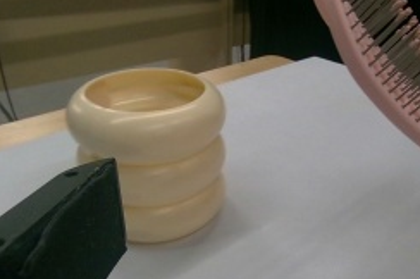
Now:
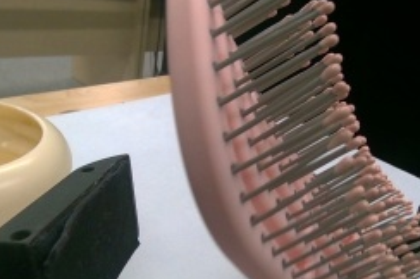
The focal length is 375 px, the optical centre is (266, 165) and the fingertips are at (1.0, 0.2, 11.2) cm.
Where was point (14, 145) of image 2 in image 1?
[179, 101]
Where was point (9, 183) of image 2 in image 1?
[185, 119]
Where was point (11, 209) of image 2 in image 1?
[192, 136]
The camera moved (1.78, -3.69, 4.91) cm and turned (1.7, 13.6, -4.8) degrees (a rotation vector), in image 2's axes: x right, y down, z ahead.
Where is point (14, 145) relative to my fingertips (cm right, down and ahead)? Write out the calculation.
Match in image 1: (179, 101)
Lens distortion: small
Without the rotation = (179, 101) rotated by (-1.7, -13.6, 4.8) degrees = (85, 96)
Disparity in x = 85 - 14 = 71 px
Pixels from centre = 85 - 266 = -181 px
Depth = (focal length * move right - pixels from centre * move ahead) / disparity = (375 * 1.78 - (-181) * 4.91) / 71 = (667.5 - (-888.71)) / 71 = 1556.21 / 71 = 21.9 cm
Right of the camera: about -14.9 cm
Down from the camera: about -1.2 cm
From the fingertips = (right, down, depth) - fingertips = (-14.9, -1.2, 21.9) - (1.0, 0.2, 11.2) = (-15.9, -1.4, 10.7) cm
Would the fingertips close on that exact spot? no
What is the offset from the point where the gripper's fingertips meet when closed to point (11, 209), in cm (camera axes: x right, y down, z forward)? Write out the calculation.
Match in image 1: (192, 136)
Lens distortion: small
Without the rotation = (192, 136) rotated by (-1.7, -13.6, 4.8) degrees = (96, 135)
Disparity in x = 96 - 11 = 85 px
Pixels from centre = 96 - 266 = -170 px
Depth = (focal length * move right - pixels from centre * move ahead) / disparity = (375 * 1.78 - (-170) * 4.91) / 85 = (667.5 - (-834.7)) / 85 = 1502.2 / 85 = 17.7 cm
Right of the camera = (x - centre x) * depth / focal length = (11 - 266) * 17.7 / 375 = -12.0 cm
Down from the camera = (y - centre y) * depth / focal length = (209 - 165) * 17.7 / 375 = 2.1 cm
From the fingertips = (right, down, depth) - fingertips = (-12.0, 2.1, 17.7) - (1.0, 0.2, 11.2) = (-13.0, 1.9, 6.5) cm
Would the fingertips close on that exact spot? no
